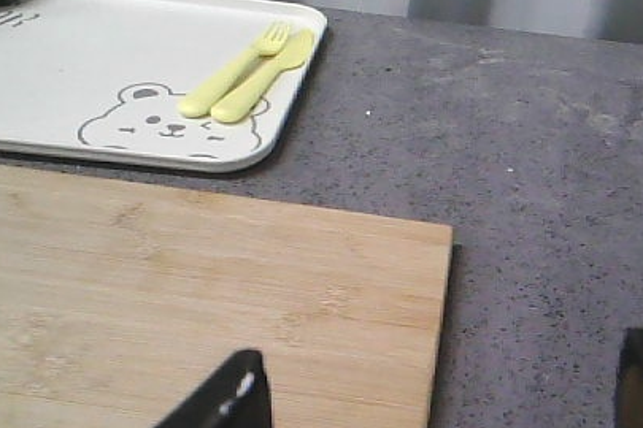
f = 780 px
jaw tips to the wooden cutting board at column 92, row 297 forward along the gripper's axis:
22.8 cm.
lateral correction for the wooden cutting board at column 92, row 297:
Left.
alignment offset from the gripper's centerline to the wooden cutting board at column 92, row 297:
Left 16.5 cm and down 10.8 cm.
